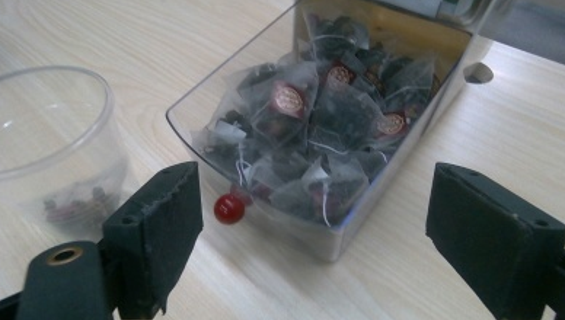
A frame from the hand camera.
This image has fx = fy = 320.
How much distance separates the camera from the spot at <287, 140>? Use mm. Roughly 186 millimetres from the viewpoint.
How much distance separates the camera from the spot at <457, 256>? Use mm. Roughly 82 millimetres from the viewpoint.
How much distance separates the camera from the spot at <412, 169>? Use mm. Roughly 237 millimetres from the viewpoint.
